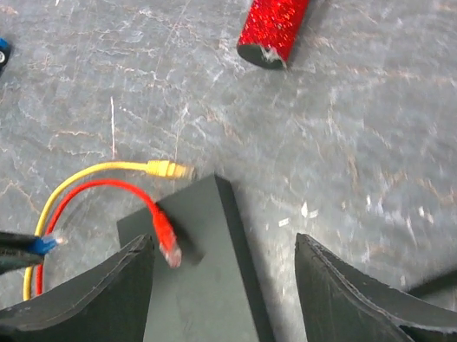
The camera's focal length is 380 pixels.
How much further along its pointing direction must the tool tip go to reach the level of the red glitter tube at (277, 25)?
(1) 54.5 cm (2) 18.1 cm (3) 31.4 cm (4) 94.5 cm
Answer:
2
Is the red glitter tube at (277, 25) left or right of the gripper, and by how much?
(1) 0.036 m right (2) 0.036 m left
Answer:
1
